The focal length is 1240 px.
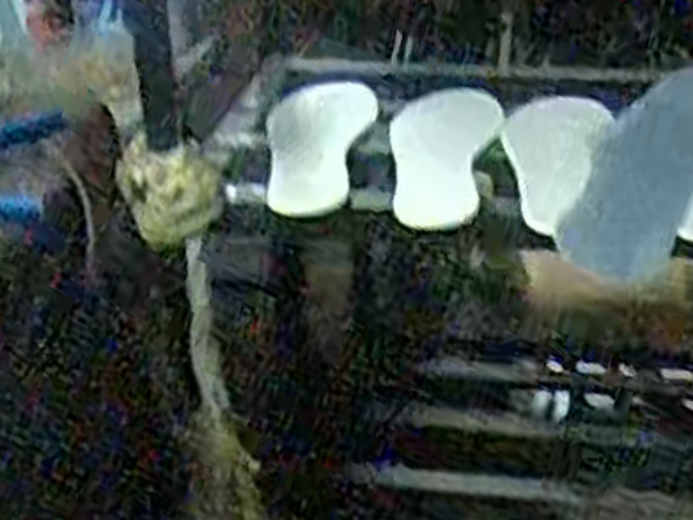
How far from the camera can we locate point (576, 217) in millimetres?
741

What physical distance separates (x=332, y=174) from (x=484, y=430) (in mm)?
251

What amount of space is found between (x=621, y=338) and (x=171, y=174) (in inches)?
13.36

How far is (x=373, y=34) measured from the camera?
1103mm

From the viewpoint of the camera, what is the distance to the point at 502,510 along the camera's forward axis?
93.2 centimetres

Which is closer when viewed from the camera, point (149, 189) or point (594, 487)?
point (149, 189)

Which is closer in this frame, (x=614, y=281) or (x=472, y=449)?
(x=614, y=281)

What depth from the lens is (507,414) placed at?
37.11 inches

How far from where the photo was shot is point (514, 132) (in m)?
0.865

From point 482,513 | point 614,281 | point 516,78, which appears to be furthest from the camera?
point 516,78

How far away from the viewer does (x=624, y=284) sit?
0.767 m

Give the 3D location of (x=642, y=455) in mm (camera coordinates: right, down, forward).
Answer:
(226, 149, 945)

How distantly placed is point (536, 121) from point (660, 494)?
0.306 m

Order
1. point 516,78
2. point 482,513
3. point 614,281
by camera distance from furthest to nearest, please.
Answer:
point 516,78 → point 482,513 → point 614,281

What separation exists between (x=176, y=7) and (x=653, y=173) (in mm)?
406

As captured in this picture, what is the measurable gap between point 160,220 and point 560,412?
347 millimetres

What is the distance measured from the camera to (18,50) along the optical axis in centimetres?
96.3

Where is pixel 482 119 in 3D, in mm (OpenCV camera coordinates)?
(97, -99, 887)

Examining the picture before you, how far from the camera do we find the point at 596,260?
0.743 m

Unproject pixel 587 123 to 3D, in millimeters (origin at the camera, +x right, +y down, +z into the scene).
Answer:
(164, -93, 850)

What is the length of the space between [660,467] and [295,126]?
37.9 centimetres

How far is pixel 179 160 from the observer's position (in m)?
0.784

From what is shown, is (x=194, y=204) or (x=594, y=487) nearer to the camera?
(x=194, y=204)
